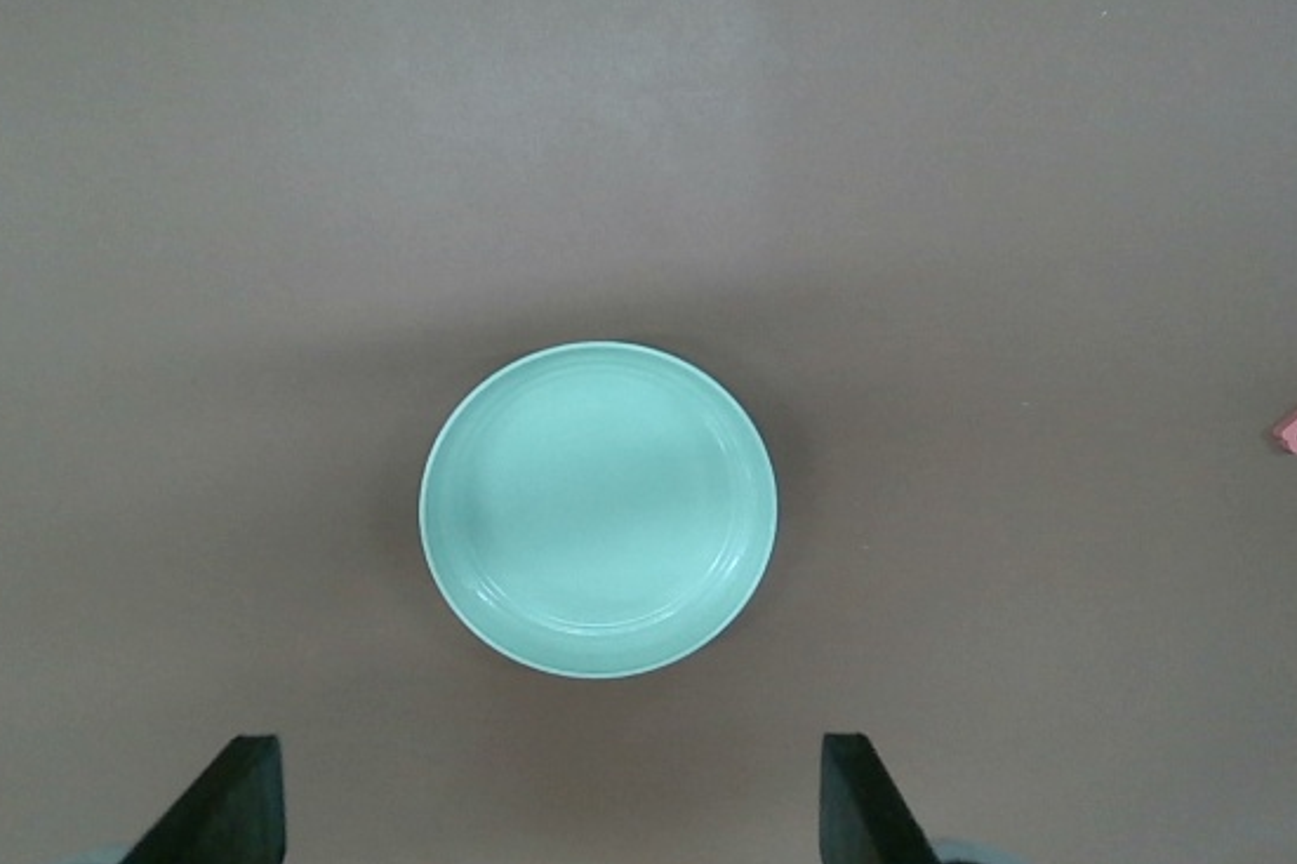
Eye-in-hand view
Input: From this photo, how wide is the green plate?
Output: The green plate: about 0.197 m.
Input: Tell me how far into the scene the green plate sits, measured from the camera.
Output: 0.523 m from the camera.
